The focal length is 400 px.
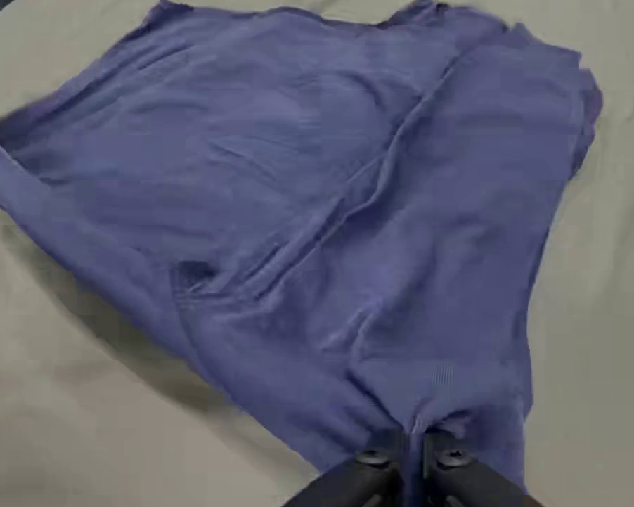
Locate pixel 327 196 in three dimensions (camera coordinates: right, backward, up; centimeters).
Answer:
(0.5, -19.7, 2.8)

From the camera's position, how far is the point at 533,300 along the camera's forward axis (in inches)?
8.51

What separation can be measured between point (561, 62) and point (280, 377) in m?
0.408

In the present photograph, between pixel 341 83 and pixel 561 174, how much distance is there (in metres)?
0.158

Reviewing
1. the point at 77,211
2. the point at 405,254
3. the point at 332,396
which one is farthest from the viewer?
the point at 77,211

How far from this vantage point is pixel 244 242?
0.615 ft

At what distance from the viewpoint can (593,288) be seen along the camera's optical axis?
0.216 m

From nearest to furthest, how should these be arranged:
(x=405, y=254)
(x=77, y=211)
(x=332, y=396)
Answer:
1. (x=332, y=396)
2. (x=405, y=254)
3. (x=77, y=211)

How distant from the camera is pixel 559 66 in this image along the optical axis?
1.075 feet

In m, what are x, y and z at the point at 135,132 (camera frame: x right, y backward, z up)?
(-0.123, -0.246, 0.079)

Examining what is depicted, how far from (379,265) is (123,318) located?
175 mm

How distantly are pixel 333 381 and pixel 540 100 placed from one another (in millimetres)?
251

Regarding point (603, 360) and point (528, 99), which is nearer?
point (603, 360)

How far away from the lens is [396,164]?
0.204m

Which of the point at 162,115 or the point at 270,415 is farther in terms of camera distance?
the point at 162,115

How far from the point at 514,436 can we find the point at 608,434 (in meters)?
0.068

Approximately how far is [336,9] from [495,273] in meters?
0.402

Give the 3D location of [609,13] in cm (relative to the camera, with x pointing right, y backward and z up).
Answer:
(43.1, -43.7, 39.4)

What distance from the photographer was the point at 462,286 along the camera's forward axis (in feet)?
0.549

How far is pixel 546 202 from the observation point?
0.222 m

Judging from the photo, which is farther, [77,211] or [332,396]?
[77,211]

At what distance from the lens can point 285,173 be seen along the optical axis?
20.9cm

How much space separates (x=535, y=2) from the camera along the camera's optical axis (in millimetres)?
442
